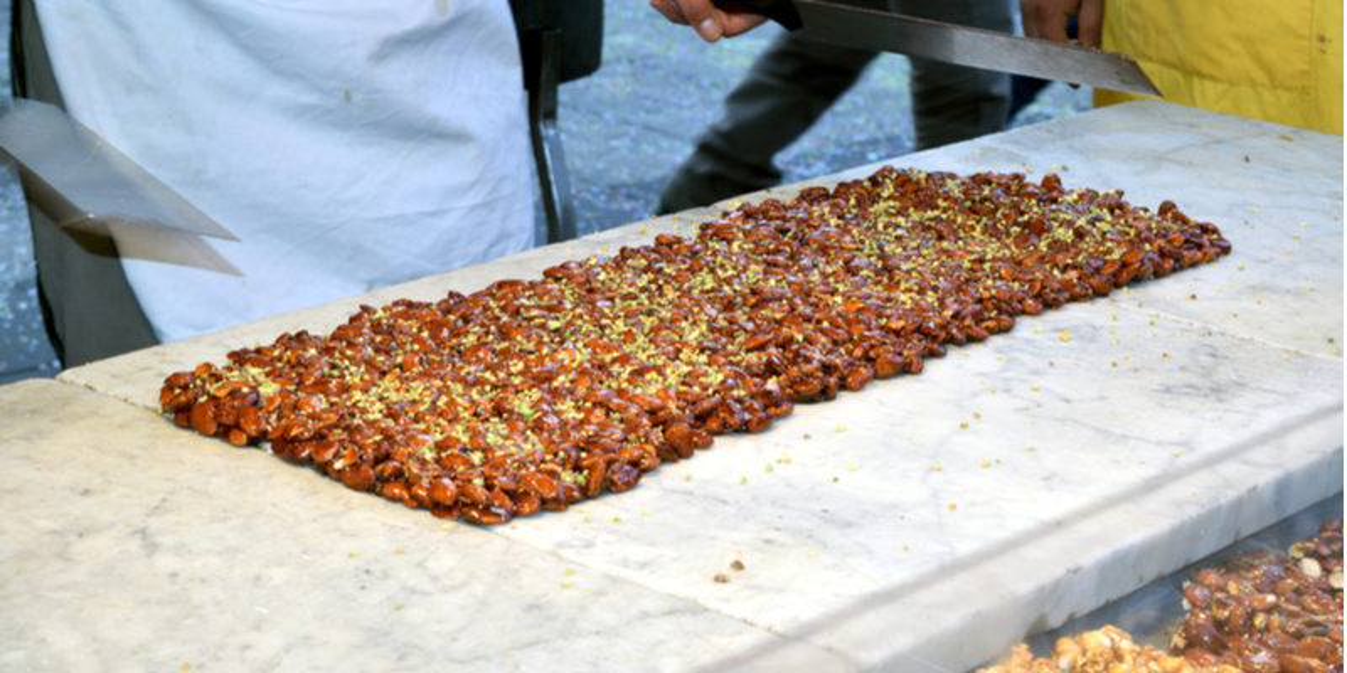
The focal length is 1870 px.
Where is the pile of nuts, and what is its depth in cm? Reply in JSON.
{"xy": [674, 337], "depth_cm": 106.4}
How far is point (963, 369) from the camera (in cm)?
106.6
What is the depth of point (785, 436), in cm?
100.8
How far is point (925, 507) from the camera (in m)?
0.949
